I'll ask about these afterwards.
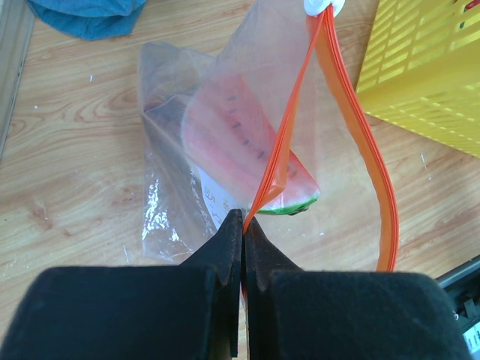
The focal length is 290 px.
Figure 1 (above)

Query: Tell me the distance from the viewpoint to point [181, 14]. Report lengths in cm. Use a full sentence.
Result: Measured from the camera, point [181, 14] is 33.8 cm away.
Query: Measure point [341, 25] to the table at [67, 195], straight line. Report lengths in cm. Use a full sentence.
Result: The 3D distance between point [341, 25] and the table at [67, 195] comes to 39.6 cm.
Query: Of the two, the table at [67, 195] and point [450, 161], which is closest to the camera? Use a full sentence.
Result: In this photo, of the table at [67, 195] and point [450, 161], the one closer to the camera is the table at [67, 195].
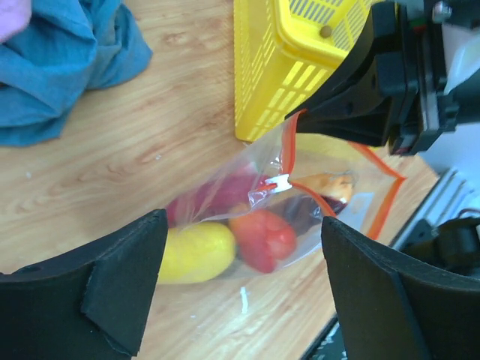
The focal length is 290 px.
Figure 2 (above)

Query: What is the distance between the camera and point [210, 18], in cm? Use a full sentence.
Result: Point [210, 18] sits 60.8 cm from the camera.
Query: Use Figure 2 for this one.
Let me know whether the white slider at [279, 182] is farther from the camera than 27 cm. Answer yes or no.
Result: no
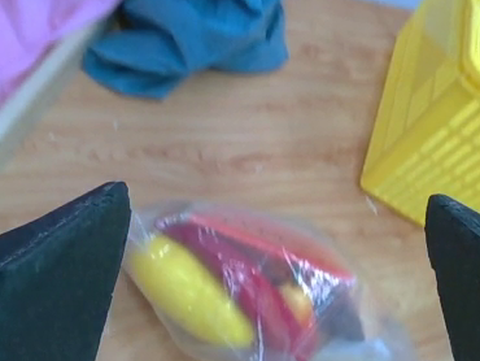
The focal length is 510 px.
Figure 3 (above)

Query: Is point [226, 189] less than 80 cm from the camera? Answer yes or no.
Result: yes
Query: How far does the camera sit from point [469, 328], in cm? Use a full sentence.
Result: The depth of point [469, 328] is 11.4 cm.
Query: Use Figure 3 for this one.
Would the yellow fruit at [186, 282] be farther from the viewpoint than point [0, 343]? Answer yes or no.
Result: yes
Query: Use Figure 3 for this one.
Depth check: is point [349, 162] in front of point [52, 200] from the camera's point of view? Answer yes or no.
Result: no
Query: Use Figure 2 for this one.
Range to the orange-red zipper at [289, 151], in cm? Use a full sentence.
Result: Along the camera's viewing axis, the orange-red zipper at [289, 151] is 19.7 cm out.
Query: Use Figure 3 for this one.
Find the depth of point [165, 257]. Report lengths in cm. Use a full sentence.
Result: The distance between the lens and point [165, 257] is 38.7 cm.
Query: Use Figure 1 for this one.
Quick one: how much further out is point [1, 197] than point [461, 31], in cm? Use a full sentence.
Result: The depth gap between point [461, 31] and the farther point [1, 197] is 8.0 cm.
